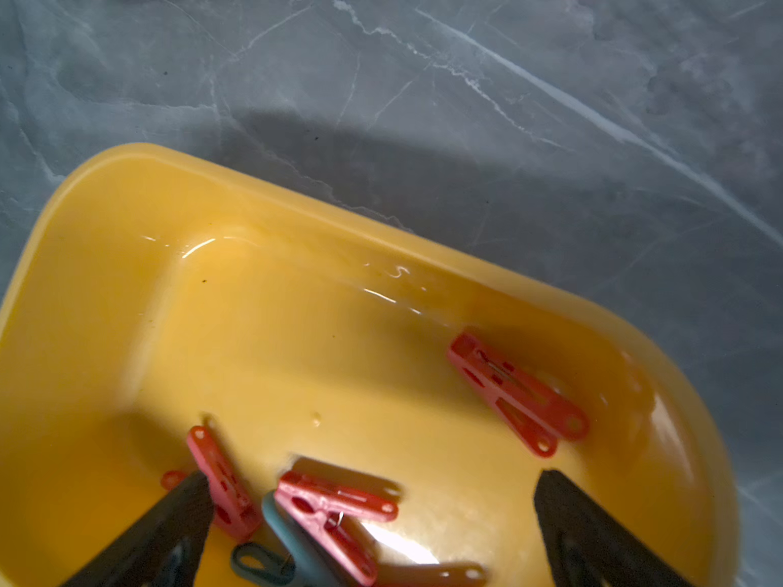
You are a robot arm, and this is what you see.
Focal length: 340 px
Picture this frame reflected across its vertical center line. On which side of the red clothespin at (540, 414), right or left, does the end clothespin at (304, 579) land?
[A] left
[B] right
[B]
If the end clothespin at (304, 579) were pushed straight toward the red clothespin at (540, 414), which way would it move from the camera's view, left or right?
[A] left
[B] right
[B]
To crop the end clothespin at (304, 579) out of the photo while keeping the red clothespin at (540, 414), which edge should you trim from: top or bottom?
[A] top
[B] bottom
[B]
